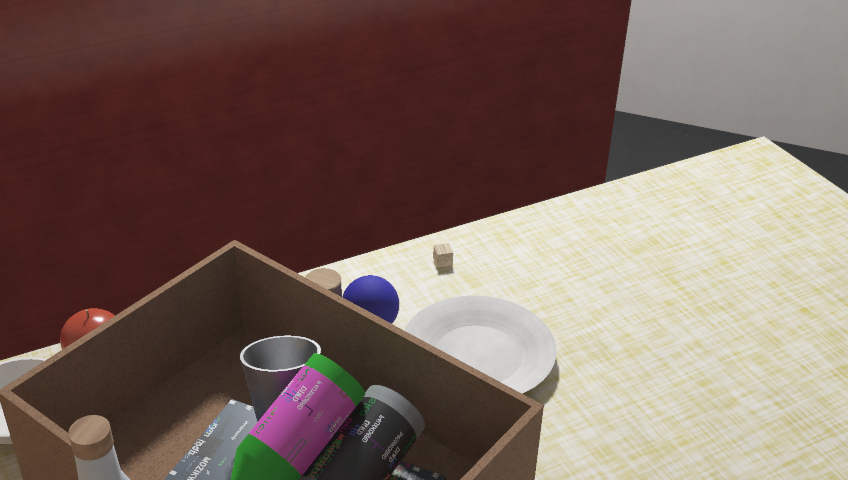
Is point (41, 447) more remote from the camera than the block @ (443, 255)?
no
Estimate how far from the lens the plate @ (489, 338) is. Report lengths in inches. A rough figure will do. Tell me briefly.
Approximately 49 inches.
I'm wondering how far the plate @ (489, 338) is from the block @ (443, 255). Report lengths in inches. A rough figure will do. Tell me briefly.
Roughly 6 inches.
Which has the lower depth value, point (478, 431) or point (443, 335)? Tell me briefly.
That's point (478, 431).
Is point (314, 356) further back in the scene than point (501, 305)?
no
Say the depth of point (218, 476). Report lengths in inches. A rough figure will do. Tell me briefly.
I'd say 41 inches.
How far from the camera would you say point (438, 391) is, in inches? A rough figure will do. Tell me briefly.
Depth: 42 inches.
